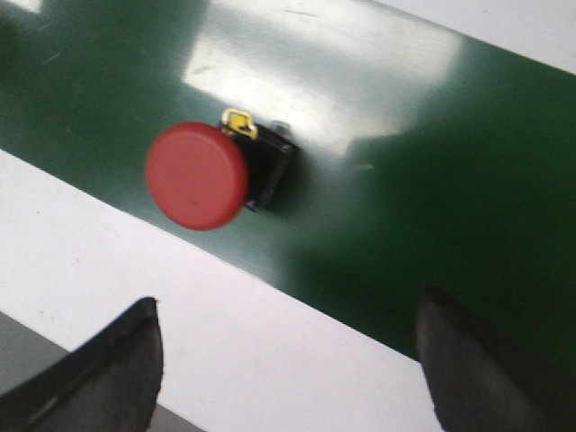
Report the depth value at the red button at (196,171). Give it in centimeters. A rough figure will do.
17
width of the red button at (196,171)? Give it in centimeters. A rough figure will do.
4
